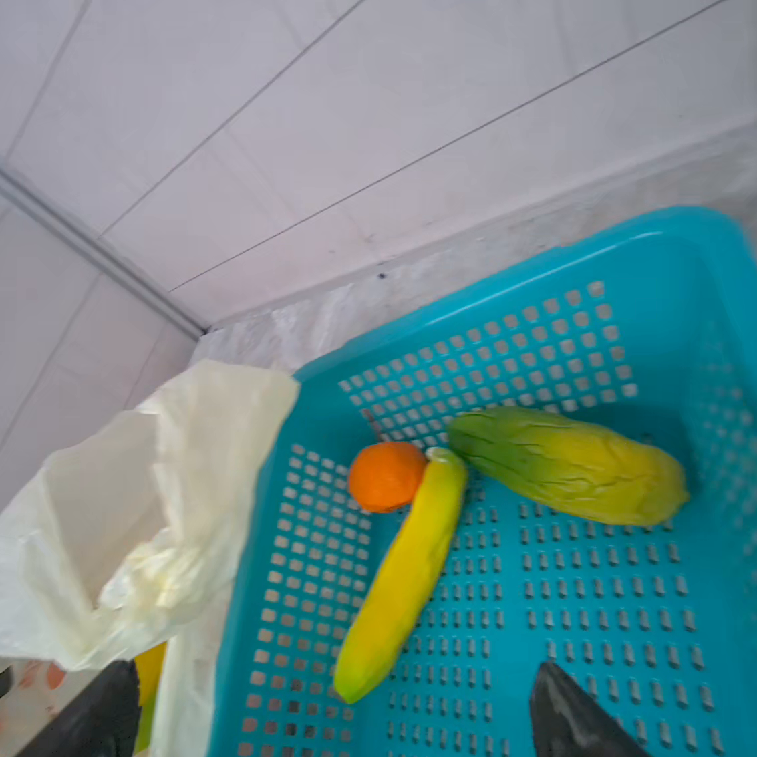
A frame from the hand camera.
[request] The teal basket located at (729, 625) would fall on which page of a book spread, left or right, if the image is printed mirrored?
[reply] left
[request] Which way should the teal basket located at (729, 625) slide to get farther from the centre of the photo, right or left?
[reply] right
